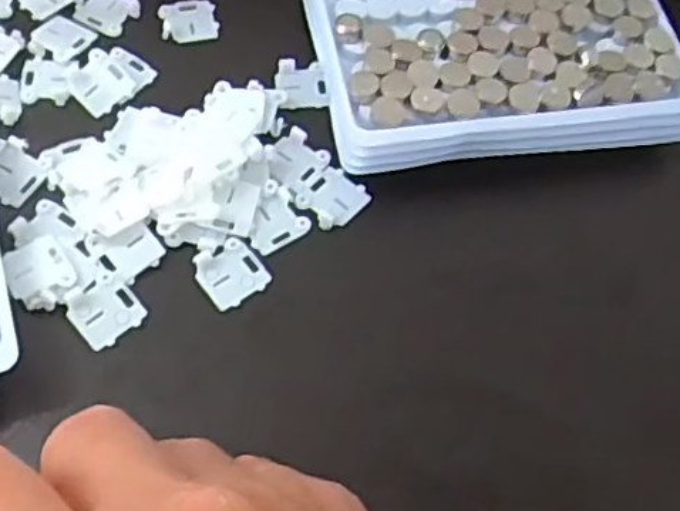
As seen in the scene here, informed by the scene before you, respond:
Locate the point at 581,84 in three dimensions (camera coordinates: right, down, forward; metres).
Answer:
(0.085, -0.060, 0.292)

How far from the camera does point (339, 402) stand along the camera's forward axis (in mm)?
254

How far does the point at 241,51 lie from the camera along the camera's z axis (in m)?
0.32

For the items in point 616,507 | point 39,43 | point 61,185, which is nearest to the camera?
point 616,507

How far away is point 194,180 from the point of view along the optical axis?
274 mm

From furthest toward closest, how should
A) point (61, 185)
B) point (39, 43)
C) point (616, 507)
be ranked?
point (39, 43) → point (61, 185) → point (616, 507)

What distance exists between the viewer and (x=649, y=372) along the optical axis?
262 millimetres

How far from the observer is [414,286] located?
27.6 centimetres

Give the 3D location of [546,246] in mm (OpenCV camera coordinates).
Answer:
(73, -3, 292)

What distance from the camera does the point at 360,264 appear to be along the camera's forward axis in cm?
27.8

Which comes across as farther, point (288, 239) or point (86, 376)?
point (288, 239)

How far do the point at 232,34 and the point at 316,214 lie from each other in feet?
0.30

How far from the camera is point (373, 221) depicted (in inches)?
11.35

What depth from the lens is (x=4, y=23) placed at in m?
0.31

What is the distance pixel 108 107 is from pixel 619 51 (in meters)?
0.19

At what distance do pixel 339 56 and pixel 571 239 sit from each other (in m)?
0.11

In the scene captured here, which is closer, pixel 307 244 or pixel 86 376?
pixel 86 376

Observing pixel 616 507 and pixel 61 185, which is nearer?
pixel 616 507

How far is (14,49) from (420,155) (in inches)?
6.25

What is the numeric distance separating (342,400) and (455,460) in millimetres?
38

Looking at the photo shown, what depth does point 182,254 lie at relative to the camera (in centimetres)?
27.2

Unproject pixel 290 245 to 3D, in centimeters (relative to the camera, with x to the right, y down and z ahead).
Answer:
(-1.7, -0.3, 27.9)

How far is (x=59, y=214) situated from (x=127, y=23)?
0.299 feet
